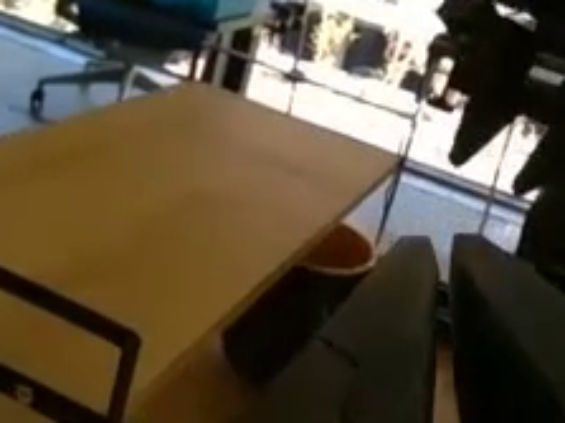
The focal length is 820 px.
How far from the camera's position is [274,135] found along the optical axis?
634mm

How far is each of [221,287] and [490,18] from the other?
0.762 feet

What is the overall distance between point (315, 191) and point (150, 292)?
18.5cm

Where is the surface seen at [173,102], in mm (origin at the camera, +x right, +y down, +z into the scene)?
(-84, -85, 643)

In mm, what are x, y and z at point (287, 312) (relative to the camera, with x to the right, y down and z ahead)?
(5, 66, 553)

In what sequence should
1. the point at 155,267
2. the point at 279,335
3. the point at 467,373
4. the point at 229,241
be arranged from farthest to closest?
the point at 279,335
the point at 229,241
the point at 155,267
the point at 467,373

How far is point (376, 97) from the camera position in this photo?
3425mm

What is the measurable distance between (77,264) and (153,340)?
6.6 centimetres

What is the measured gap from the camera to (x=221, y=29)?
2.094 meters

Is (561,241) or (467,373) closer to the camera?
(467,373)

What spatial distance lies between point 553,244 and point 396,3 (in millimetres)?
2780

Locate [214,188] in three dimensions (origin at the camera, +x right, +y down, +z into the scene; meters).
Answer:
(-0.041, -0.015, 0.517)

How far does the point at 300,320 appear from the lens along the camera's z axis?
1.809 ft

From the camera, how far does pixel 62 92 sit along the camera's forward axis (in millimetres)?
3518

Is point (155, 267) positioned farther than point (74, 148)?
No

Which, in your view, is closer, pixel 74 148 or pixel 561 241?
pixel 74 148

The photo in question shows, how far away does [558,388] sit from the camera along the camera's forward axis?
65 mm

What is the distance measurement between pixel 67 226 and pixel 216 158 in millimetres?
151

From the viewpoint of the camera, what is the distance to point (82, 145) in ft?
1.736

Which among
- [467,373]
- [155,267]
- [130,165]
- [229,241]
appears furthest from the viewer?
[130,165]

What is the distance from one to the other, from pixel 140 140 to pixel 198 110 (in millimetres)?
99

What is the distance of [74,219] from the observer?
44.2cm

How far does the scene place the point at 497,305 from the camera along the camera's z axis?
0.082 m
